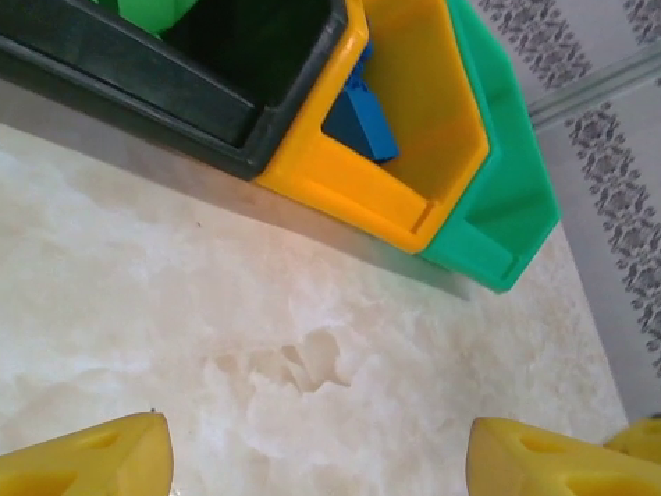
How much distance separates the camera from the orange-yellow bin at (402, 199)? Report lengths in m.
0.267 m

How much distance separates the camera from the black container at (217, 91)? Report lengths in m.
0.181 m

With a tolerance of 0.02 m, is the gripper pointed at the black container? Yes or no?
No

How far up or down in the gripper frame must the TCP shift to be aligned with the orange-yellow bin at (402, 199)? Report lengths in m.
Down by 0.026 m

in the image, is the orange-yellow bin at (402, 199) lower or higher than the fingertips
Higher

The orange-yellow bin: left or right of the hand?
Right

